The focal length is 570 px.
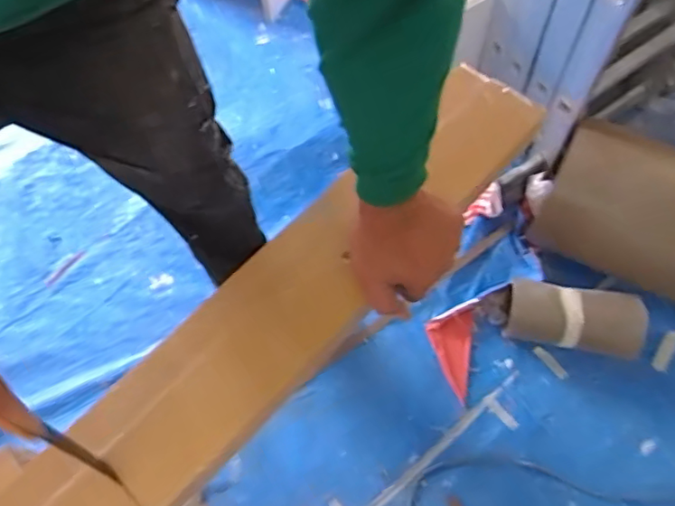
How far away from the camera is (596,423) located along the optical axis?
3.734 ft

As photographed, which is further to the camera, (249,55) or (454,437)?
(249,55)

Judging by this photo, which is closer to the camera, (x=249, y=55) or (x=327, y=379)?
(x=327, y=379)

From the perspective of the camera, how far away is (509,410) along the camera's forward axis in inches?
45.66

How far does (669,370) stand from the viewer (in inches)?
46.53

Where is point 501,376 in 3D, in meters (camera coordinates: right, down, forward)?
(0.343, 0.257, 1.195)

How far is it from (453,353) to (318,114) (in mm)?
706

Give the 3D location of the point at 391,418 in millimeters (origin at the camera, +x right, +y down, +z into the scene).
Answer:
(111, 340, 1174)

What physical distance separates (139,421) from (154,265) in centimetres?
85.5

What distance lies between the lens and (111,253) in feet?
4.498

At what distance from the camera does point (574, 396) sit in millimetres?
1166

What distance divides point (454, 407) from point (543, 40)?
0.744 meters

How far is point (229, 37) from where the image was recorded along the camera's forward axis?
1.690 meters

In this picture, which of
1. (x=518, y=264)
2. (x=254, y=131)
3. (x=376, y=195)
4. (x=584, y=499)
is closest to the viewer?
(x=376, y=195)

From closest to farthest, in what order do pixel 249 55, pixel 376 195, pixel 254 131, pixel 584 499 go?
pixel 376 195
pixel 584 499
pixel 254 131
pixel 249 55

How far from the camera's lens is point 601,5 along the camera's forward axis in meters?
0.930

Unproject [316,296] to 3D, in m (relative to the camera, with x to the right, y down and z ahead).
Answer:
(-0.021, 0.044, 0.573)

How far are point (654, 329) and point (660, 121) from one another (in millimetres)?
620

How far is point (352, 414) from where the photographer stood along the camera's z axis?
119.3cm

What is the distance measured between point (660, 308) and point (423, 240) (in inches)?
35.65

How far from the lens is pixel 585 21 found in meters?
0.979

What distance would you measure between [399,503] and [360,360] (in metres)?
0.293

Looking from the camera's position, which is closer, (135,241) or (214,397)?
(214,397)
